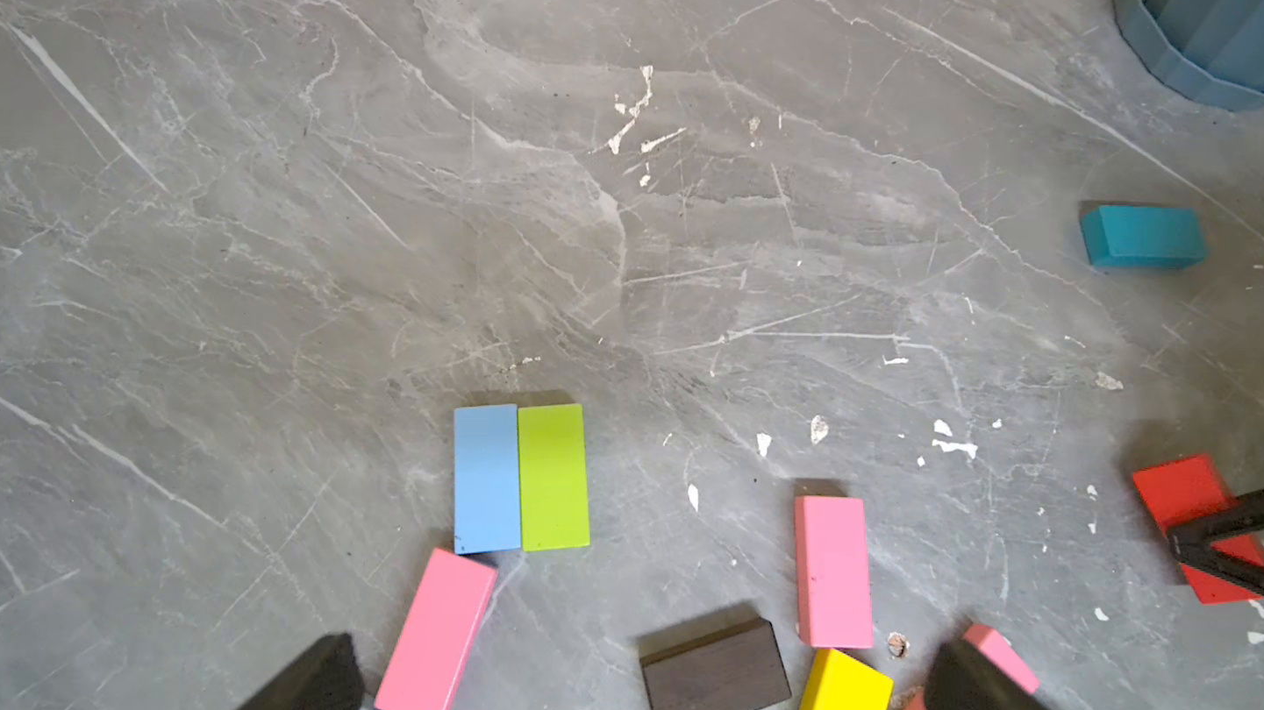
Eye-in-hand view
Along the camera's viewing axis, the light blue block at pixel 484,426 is 27 centimetres out.
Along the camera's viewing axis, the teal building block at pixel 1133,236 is 33 centimetres out.
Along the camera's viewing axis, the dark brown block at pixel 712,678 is 25 centimetres out.
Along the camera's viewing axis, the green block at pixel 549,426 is 27 centimetres out.
